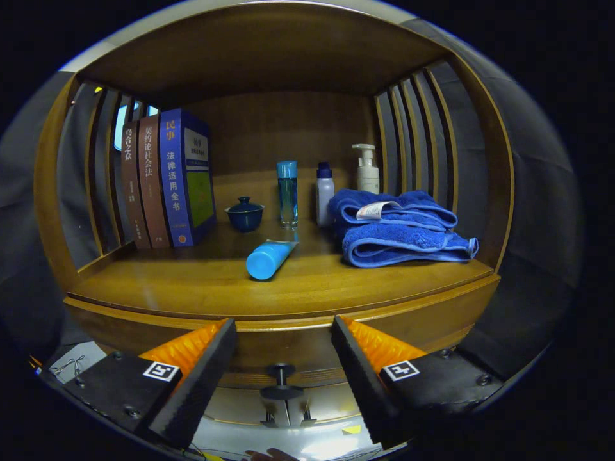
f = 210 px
Guess how far the countertop at <177, 282> is from the lens. (Unit: m) 0.183 m
Is the surface at <262, 176> in excess of 1 m from the lens? True or false? false
Under 0.2 m from the camera, the surface at <400, 129>? True or false? false
From the camera, how far is the surface at <259, 342>? (Unit: m) 0.129 m
In this picture, how far from the camera is the surface at <364, 305>? (Unit: m) 0.152 m
Say the depth of the surface at <335, 338>. (Unit: m) 0.125 m
The surface at <127, 127> nearer to the lens than the surface at <205, 316>? True or false? false
Find the distance between the countertop at <177, 282> and the surface at <262, 176>. (Unit: m) 0.331 m
